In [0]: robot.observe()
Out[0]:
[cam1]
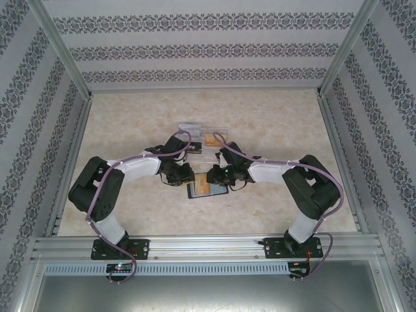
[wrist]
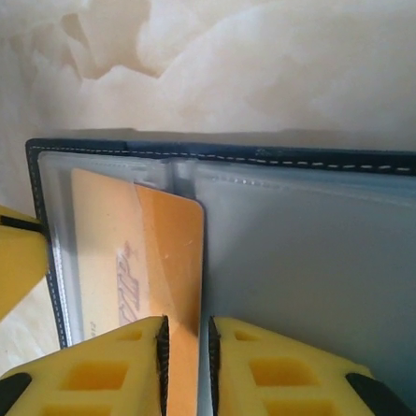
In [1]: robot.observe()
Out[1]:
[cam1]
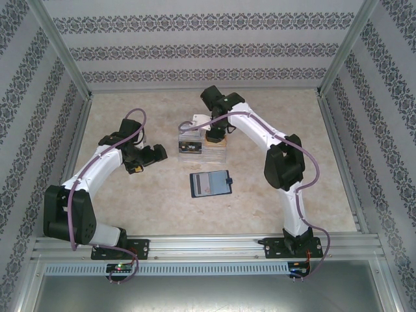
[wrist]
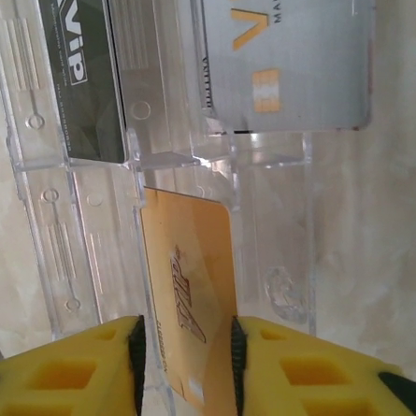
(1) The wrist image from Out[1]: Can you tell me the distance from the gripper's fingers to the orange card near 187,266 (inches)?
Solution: Around 1.1 inches
